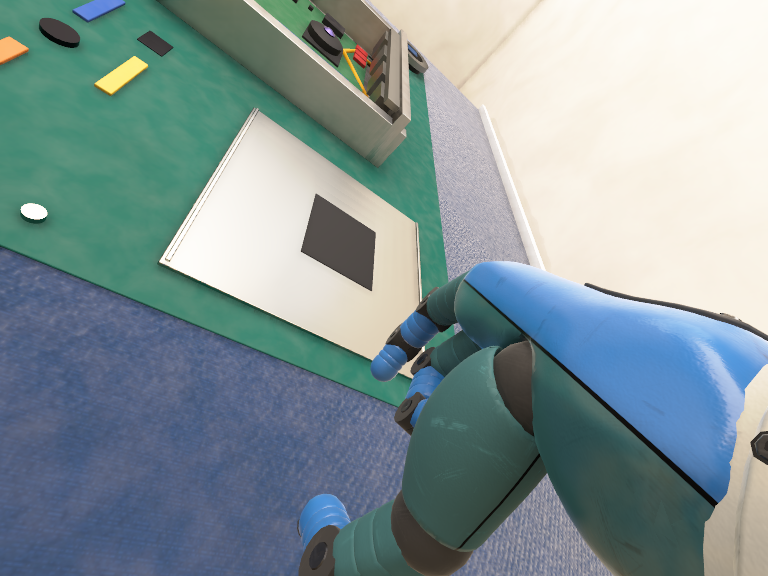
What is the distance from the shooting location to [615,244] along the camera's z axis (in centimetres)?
135.4

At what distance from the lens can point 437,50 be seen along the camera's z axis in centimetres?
294.1

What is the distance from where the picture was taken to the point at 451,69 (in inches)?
119.51

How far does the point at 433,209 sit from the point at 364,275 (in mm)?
508

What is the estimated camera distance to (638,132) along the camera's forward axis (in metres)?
1.499

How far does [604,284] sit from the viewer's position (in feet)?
4.319

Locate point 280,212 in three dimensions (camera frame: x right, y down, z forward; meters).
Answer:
(-0.188, -0.137, 0.697)

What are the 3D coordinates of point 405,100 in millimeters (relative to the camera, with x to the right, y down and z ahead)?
(57, -501, 1026)

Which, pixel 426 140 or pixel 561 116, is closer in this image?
pixel 426 140

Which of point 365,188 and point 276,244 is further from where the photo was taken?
point 365,188

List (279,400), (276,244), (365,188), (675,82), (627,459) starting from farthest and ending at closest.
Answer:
(675,82)
(365,188)
(276,244)
(279,400)
(627,459)

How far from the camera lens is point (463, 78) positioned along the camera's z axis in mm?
3081

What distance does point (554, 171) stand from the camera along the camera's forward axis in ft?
5.836

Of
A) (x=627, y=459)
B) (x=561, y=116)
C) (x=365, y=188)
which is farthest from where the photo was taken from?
(x=561, y=116)

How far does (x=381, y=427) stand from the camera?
23.84 inches

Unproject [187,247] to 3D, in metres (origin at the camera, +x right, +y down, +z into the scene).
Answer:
(-0.273, -0.056, 0.533)

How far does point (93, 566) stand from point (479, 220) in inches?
52.28

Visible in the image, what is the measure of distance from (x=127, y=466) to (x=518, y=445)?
0.431 m

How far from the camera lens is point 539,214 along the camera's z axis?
1727mm

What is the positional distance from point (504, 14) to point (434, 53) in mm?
541

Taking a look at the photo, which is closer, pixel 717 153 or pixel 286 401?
pixel 286 401

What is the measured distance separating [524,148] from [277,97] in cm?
153.9

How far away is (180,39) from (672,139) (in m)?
1.556
